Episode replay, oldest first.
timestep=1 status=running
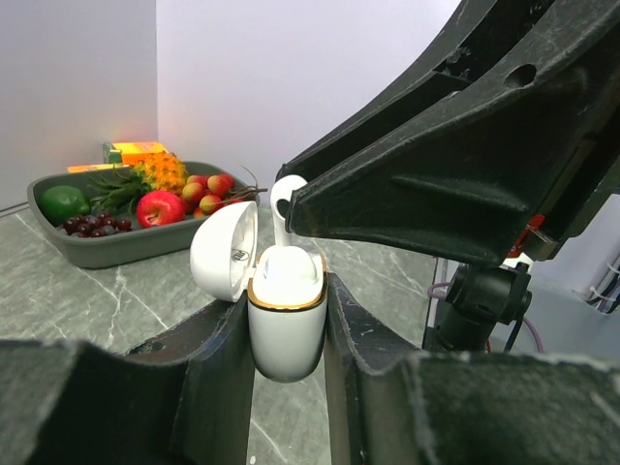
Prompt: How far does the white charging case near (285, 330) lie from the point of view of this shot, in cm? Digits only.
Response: 9.8

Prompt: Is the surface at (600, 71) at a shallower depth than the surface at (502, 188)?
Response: Yes

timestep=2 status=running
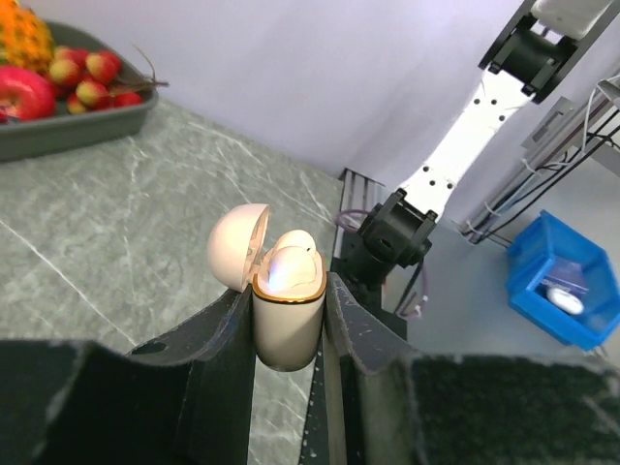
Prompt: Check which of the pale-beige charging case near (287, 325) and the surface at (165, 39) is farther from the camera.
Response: surface at (165, 39)

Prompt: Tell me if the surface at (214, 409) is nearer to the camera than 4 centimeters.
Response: No

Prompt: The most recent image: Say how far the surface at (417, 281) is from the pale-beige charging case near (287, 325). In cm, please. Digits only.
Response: 55.0

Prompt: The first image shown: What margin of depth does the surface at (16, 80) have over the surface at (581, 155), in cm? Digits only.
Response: 50.7

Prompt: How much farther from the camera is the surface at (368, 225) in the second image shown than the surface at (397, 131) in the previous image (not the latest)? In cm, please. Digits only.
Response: 36.5

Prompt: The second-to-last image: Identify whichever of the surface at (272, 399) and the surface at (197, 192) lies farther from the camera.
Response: surface at (197, 192)

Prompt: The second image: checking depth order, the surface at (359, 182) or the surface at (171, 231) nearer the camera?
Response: surface at (171, 231)

